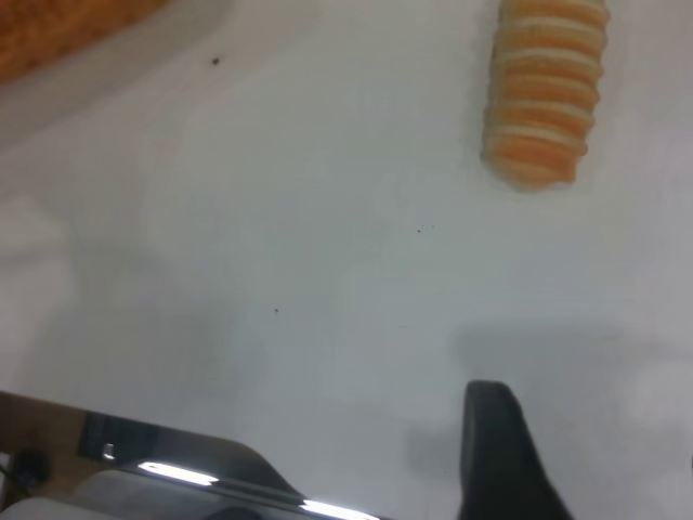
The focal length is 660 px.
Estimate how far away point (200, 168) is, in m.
0.438
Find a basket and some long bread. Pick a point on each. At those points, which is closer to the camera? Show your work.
Basket: at (65, 33), depth ≈ 44.7 cm
Long bread: at (547, 93), depth ≈ 37.1 cm
Comparison: 37.1 < 44.7
Answer: long bread
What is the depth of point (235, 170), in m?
0.435
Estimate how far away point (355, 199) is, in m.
0.422
